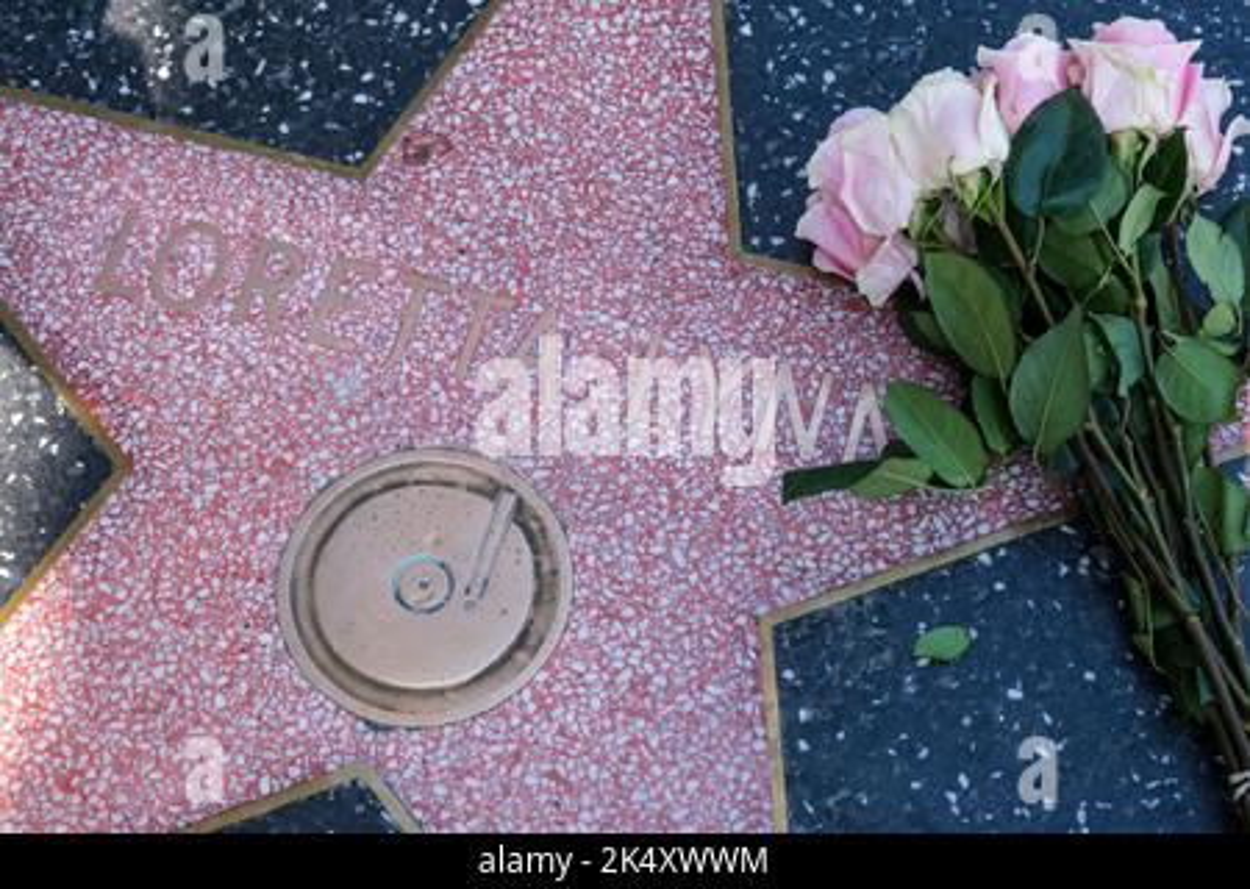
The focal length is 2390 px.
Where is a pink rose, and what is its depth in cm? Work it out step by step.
Pixel: (865, 173)
Opposite edges: (840, 118), (893, 231)
Span in pixels = sqrt((893 - 840)^2 + (231 - 118)^2) = 125 px
True span ≈ 6.1 cm
Depth = focal length * true span / span in pixels = 2390 * 6.1 / 125 = 116.6 cm
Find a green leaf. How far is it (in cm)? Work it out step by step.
Pixel: (1054, 387)
Opposite edges: (1040, 457), (1076, 309)
Span in pixels = sqrt((1076 - 1040)^2 + (457 - 309)^2) = 152 px
True span ≈ 7.3 cm
Depth = focal length * true span / span in pixels = 2390 * 7.3 / 152 = 114.8 cm
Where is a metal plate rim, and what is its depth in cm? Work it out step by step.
Pixel: (398, 465)
Opposite edges: (290, 651), (559, 520)
Span in pixels = sqrt((559 - 290)^2 + (651 - 520)^2) = 299 px
True span ≈ 15.4 cm
Depth = focal length * true span / span in pixels = 2390 * 15.4 / 299 = 123.1 cm
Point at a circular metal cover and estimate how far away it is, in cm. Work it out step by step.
Pixel: (426, 587)
Opposite edges: (287, 640), (562, 537)
Span in pixels = sqrt((562 - 287)^2 + (640 - 537)^2) = 294 px
True span ≈ 14.9 cm
Depth = focal length * true span / span in pixels = 2390 * 14.9 / 294 = 121.1 cm
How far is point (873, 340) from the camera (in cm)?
125.3
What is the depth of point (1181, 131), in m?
1.14
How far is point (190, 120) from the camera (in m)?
1.28
